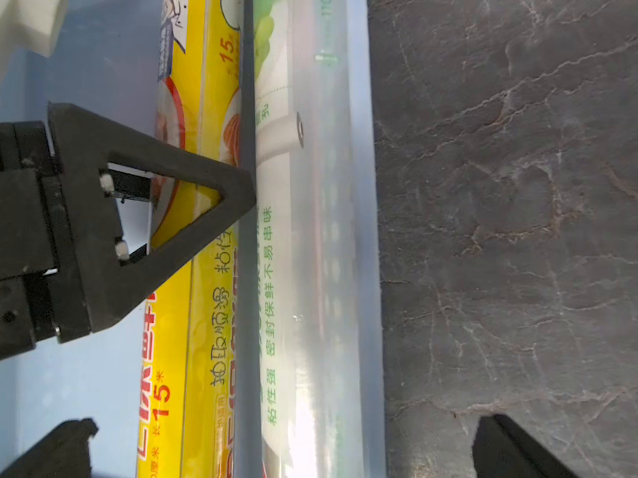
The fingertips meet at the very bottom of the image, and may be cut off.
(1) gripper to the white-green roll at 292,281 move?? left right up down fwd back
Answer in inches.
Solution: right 0.1 inches; up 0.0 inches; forward 2.7 inches
